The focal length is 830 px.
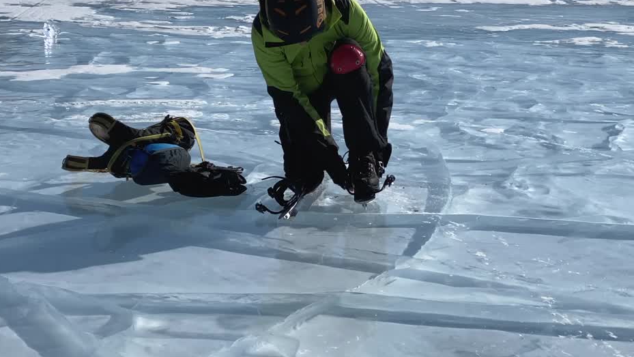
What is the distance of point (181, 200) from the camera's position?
12.6 feet

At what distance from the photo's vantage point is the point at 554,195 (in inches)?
158

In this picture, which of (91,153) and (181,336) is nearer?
(181,336)

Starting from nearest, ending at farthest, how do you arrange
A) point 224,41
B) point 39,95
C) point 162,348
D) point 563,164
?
point 162,348, point 563,164, point 39,95, point 224,41

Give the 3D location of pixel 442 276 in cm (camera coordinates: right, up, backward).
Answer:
(46, -35, -304)

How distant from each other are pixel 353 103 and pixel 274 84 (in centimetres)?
35

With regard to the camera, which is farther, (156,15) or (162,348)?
(156,15)

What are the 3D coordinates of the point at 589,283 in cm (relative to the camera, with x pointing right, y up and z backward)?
(96, -37, -296)

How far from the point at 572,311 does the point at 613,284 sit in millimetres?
310

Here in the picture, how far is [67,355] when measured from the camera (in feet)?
8.17

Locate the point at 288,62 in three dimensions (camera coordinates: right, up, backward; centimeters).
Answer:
(-12, 50, -355)

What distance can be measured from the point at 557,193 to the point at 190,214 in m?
1.76

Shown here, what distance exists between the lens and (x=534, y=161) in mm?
4616

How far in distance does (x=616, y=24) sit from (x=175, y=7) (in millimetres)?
5187

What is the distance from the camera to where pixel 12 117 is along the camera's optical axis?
5490 millimetres

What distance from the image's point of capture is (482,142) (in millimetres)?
5033

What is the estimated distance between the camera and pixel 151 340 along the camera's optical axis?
2.57 meters

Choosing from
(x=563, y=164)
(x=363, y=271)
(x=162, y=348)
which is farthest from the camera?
(x=563, y=164)

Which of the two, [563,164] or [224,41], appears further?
[224,41]

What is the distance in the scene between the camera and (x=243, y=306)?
2.80 metres

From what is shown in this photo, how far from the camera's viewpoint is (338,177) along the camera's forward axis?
3.69 metres

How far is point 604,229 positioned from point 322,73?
137 centimetres

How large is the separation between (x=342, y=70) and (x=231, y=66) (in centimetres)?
393
